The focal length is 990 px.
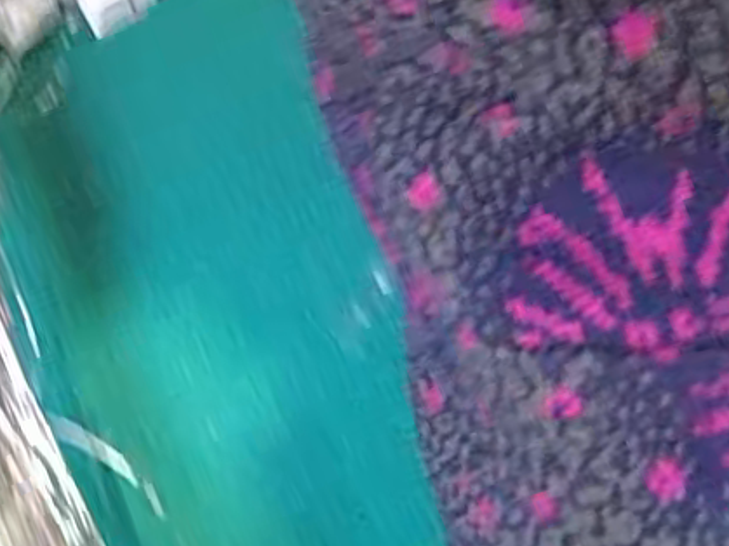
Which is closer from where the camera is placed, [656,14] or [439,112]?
[656,14]

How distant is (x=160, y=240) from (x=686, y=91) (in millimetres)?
200

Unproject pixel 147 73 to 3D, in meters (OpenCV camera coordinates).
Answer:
(-0.080, -0.073, 0.354)

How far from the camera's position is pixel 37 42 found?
350mm

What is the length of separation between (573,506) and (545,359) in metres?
0.030

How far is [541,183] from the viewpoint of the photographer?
0.190 m

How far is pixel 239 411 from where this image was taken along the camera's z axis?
0.304 metres

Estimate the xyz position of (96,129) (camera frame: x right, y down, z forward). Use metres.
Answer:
(-0.096, -0.052, 0.343)

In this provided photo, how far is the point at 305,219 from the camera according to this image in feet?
1.095

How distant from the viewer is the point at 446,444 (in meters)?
0.237

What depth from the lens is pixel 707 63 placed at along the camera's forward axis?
0.169m

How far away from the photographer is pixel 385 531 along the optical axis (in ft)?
0.958

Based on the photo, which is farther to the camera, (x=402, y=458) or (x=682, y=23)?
(x=402, y=458)

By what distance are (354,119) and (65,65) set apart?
0.177 meters

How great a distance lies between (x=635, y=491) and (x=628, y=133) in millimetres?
66

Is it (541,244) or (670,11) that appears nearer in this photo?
(670,11)

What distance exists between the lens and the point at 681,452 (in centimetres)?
18.6

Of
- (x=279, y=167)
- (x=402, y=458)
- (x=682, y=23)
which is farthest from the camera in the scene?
(x=279, y=167)

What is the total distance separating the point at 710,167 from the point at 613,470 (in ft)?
0.189

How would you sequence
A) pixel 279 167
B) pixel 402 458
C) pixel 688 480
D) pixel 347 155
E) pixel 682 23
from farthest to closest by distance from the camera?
1. pixel 279 167
2. pixel 402 458
3. pixel 347 155
4. pixel 688 480
5. pixel 682 23

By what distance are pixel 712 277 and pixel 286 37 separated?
0.220m

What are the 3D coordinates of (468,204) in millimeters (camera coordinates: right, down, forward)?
(19, -13, 194)

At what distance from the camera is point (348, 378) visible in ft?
1.012
